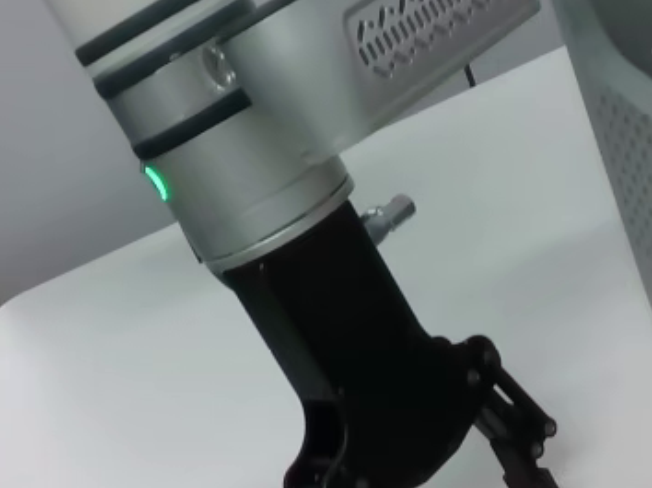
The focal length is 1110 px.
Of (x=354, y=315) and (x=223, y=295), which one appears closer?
(x=354, y=315)

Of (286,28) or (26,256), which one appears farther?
(26,256)

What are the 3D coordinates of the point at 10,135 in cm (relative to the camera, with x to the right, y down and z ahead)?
(-21.9, -7.5, 76.6)

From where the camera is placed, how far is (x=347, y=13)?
0.317 m

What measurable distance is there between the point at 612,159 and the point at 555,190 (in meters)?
0.185

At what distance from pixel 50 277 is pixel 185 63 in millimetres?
517

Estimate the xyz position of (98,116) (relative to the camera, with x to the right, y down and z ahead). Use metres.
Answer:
(-0.159, -0.089, 0.771)

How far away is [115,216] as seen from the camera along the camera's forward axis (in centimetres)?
80.7

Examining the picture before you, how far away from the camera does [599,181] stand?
61.3cm

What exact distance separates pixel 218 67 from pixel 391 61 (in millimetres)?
52

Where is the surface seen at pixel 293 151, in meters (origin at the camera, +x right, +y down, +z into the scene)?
(-0.010, -0.028, 0.339)

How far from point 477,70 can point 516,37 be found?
1.41 inches

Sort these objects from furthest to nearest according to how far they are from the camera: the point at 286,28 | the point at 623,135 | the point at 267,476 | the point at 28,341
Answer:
the point at 28,341 > the point at 267,476 > the point at 623,135 > the point at 286,28

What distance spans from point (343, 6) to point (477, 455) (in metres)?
0.231

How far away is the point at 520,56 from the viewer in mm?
814

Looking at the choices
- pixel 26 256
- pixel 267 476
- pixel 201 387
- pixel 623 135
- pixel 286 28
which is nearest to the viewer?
pixel 286 28

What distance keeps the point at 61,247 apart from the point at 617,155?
49.2 cm

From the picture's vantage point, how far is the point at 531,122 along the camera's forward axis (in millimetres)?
694

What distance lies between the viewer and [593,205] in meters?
0.594

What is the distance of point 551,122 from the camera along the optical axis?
0.684m

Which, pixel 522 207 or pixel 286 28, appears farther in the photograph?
pixel 522 207

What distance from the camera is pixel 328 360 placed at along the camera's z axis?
13.84 inches

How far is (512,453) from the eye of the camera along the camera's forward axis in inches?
16.19
